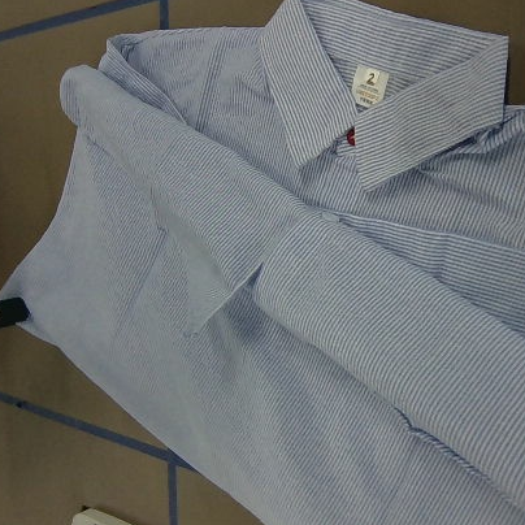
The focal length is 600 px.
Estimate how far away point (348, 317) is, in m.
0.369
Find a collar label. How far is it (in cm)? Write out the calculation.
Position in the image: (368, 81)
Opposite edges: (363, 106), (373, 69)
Size in the image = sqrt((373 - 363)^2 + (106 - 69)^2) = 38 px
Real size: about 2.3 cm
Depth = focal length * real size / size in the image = 600 * 2.3 / 38 = 36.3 cm
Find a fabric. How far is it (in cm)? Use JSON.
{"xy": [441, 337], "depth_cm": 33.7}
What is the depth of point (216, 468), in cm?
46.5
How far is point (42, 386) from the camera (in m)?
0.626
